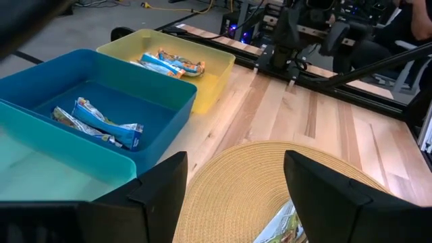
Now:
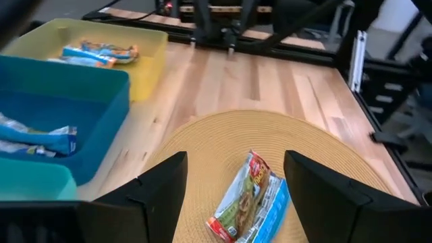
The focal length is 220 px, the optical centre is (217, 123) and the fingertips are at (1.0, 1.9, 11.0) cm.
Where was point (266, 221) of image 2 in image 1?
out of view
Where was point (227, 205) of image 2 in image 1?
[269, 238]
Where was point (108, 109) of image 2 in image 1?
[174, 116]
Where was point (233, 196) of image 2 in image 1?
[274, 229]
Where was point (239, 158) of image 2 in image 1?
[286, 192]
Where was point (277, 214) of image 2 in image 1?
out of view
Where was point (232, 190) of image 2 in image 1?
[274, 224]
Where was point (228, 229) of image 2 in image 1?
out of view
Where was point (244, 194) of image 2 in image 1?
[287, 232]
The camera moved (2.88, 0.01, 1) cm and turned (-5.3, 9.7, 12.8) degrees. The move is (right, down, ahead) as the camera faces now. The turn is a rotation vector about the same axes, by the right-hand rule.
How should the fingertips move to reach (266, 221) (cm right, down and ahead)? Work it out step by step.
In image 1: out of view, so can't triangulate
Depth ~ 25.0 cm
Right of the camera = (x - centre x) * depth / focal length = (266 - 217) * 25.0 / 220 = 5.6 cm
Down from the camera = (y - centre y) * depth / focal length = (221 - 123) * 25.0 / 220 = 11.1 cm
From the fingertips = (right, down, depth) - fingertips = (5.6, 11.1, 25.0) - (1.0, 1.9, 11.0) = (4.6, 9.2, 14.0) cm
Between the fingers? no
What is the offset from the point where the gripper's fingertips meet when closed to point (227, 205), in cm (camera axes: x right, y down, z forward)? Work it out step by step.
In image 1: (269, 238)
Lens distortion: small
With the camera's turn undone = (269, 238) rotated by (5.3, -9.7, -12.8) degrees = (250, 201)
Shift in x = 250 - 227 = 23 px
Pixels from centre = 250 - 217 = 33 px
Depth = (focal length * move right - pixels from centre * move ahead) / shift = (220 * 2.88 - 33 * 1) / 23 = (633.6 - 33) / 23 = 600.6 / 23 = 26.1 cm
Right of the camera = (x - centre x) * depth / focal length = (227 - 217) * 26.1 / 220 = 1.2 cm
Down from the camera = (y - centre y) * depth / focal length = (205 - 123) * 26.1 / 220 = 9.7 cm
From the fingertips = (right, down, depth) - fingertips = (1.2, 9.7, 26.1) - (1.0, 1.9, 11.0) = (0.2, 7.8, 15.1) cm
Between the fingers? no
